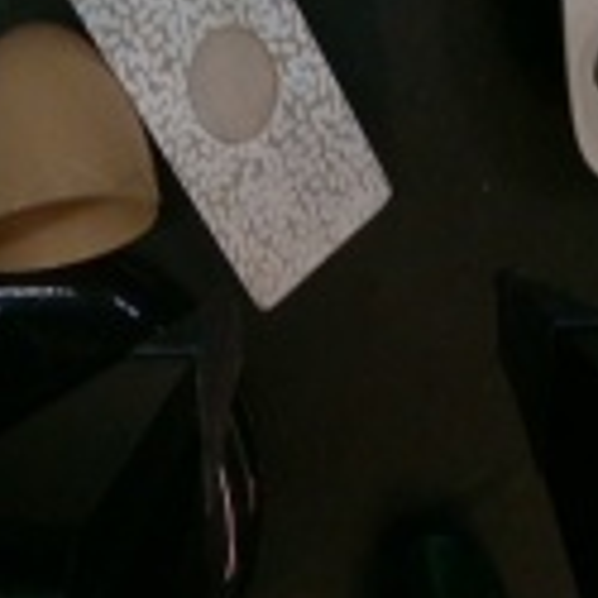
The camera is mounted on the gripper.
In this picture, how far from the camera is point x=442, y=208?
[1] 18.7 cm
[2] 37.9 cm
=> [1] 18.7 cm
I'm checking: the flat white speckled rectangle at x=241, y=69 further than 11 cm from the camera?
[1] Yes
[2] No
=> [1] Yes
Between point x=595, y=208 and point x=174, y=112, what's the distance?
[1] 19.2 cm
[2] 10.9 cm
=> [2] 10.9 cm
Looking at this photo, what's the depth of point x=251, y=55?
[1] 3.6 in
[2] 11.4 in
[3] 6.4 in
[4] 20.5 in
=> [3] 6.4 in
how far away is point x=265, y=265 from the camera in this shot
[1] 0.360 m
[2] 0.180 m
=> [2] 0.180 m
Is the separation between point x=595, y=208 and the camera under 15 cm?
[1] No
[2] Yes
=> [1] No
